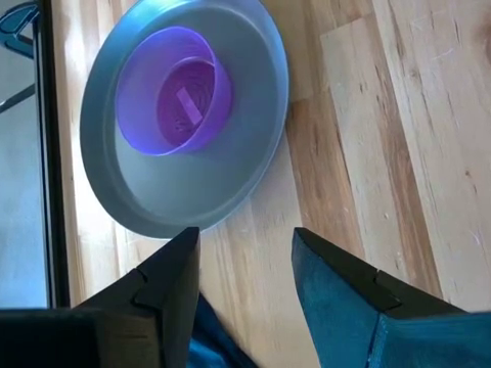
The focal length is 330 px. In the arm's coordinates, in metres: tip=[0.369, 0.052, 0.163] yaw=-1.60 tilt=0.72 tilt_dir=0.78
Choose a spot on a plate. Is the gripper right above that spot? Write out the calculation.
Plate: pixel (196, 194)
Going straight down, the gripper lands at: (357, 235)
Offset right in the image ≈ -0.148 m
Offset up in the image ≈ 0.039 m
Image right, in the arm's axes = (cos(yaw), sin(yaw)) = (cos(-1.60), sin(-1.60)) = (-0.029, -1.000)
Image up, in the arm's axes = (-sin(yaw), cos(yaw)) = (1.000, -0.029)
Move = offset right × image right + offset up × image up = -0.148 × (-0.029, -1.000) + 0.039 × (1.000, -0.029) = (0.043, 0.147) m
Target = tip + move = (0.369, 0.052) + (0.043, 0.147) = (0.412, 0.199) m
Distance to move = √(0.043² + 0.147²) = 0.153 m
Lined up (within 0.02 m)? 0.153 ≥ 0.02, so no
